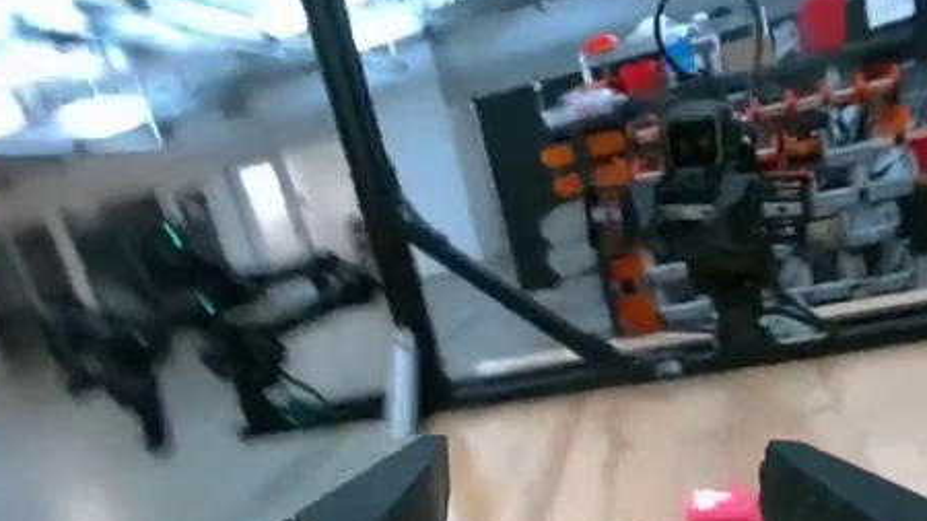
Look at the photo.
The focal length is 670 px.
How far are the pincers' tips from the red block near 724,517? Answer: About 0.324 m.
